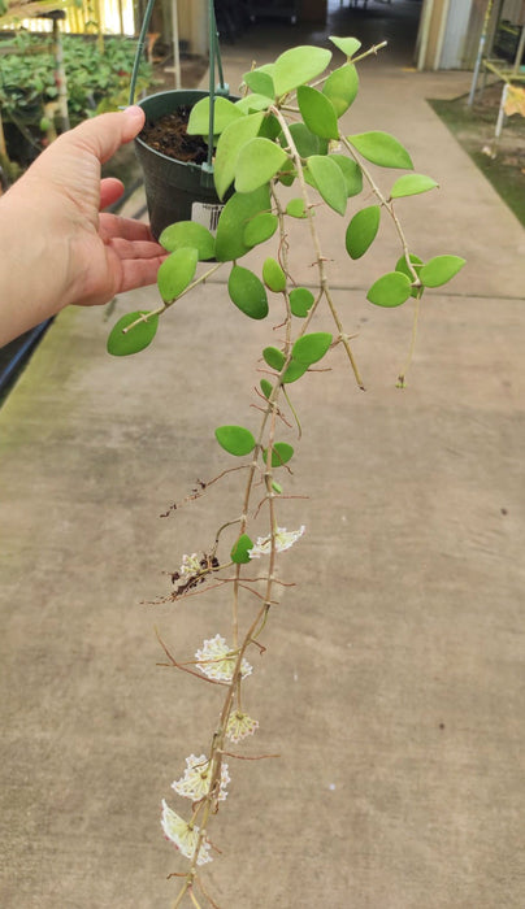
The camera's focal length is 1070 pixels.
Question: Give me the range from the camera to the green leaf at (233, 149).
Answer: 0.683 m.

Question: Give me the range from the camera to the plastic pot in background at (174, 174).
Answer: 0.874 m.

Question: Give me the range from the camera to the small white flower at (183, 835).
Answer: 0.688 m.

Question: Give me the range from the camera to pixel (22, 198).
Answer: 0.852 m.

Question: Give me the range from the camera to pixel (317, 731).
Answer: 1.118 m.

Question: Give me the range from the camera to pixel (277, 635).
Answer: 1.224 m.

